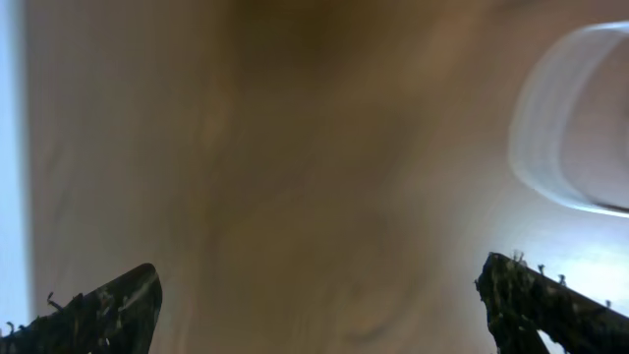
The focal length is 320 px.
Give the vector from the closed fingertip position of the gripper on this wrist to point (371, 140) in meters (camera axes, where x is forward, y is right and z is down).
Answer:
(0.164, 0.049, -0.063)

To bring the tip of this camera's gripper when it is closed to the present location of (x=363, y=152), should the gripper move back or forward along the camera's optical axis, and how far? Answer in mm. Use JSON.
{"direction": "forward", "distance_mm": 168}

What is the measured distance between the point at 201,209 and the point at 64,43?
0.838ft

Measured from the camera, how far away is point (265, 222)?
0.32 metres

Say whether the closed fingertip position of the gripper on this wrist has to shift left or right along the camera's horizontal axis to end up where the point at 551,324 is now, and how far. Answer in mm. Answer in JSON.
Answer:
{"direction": "right", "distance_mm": 51}

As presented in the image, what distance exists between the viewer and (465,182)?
0.784 feet

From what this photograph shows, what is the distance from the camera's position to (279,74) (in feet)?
0.90

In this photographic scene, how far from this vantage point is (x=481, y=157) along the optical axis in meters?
0.23

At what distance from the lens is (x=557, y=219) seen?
22.1 cm

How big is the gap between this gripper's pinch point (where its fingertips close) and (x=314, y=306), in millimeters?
242

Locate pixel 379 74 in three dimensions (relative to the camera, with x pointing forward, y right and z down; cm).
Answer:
(24.5, 5.2, -7.8)

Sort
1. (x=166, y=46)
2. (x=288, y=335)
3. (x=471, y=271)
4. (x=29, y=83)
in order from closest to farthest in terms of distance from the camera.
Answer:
(x=471, y=271) → (x=166, y=46) → (x=288, y=335) → (x=29, y=83)

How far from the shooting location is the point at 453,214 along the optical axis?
247 mm

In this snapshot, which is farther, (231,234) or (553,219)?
(231,234)

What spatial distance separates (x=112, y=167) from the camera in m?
0.38

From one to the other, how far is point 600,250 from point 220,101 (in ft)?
1.05

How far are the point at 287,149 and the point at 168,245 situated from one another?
7.95 inches

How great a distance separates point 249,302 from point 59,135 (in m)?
0.33

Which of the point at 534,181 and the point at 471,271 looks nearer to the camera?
the point at 534,181

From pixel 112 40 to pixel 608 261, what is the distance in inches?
18.84

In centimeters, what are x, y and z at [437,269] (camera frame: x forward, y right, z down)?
(26.2, 10.4, 7.8)

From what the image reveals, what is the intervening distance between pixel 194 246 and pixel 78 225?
205 mm

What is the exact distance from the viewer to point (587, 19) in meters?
0.19

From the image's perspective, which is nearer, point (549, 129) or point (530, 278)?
point (530, 278)

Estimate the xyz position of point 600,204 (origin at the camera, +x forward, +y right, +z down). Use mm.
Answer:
(210, 192, 19)

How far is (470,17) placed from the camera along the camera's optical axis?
21.4cm

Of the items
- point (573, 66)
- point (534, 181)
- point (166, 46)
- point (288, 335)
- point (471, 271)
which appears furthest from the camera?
point (288, 335)
